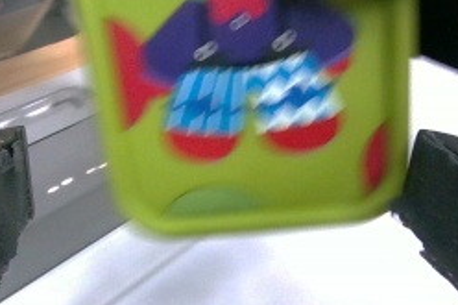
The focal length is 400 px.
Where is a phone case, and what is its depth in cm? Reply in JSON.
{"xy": [252, 82], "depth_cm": 8.7}
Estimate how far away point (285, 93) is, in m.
0.087
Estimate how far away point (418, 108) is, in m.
0.374
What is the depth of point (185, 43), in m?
0.087
